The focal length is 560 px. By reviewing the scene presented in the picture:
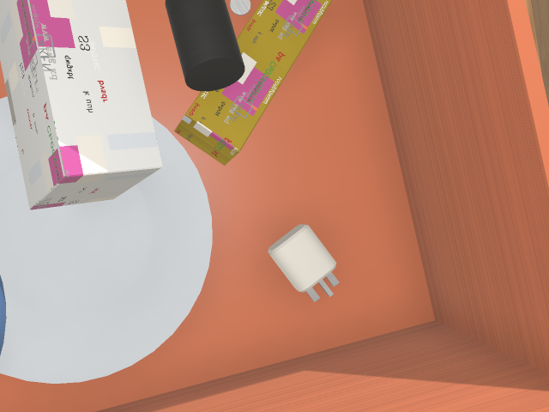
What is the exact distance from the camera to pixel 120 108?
1.249 feet

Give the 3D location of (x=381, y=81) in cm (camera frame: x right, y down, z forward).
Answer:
(9.9, -11.5, 52.1)

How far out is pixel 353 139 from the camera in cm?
51.8

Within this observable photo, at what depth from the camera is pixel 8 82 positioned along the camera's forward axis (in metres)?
0.429

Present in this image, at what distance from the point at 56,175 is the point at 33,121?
5.2 centimetres

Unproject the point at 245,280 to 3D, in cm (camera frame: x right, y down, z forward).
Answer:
(-2.6, 6.7, 50.4)

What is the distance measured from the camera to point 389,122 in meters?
0.522

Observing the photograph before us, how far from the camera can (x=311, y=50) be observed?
514 millimetres

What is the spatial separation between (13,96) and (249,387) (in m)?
0.291

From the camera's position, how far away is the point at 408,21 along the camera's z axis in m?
0.434

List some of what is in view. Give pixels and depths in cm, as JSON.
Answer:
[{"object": "charger", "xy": [304, 260], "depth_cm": 46.9}, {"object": "plate", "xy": [99, 268], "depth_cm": 48.5}, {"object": "cylinder", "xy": [205, 43], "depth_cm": 37.3}]

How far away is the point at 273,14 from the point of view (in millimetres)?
445

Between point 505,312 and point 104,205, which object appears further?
point 104,205

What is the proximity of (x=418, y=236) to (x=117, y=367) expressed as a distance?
0.947ft

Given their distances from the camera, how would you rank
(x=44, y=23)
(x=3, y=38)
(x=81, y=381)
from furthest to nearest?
(x=81, y=381) > (x=3, y=38) > (x=44, y=23)

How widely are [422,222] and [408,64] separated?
0.139 metres

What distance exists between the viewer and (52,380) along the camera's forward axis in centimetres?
46.4

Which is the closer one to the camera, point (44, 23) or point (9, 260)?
point (44, 23)
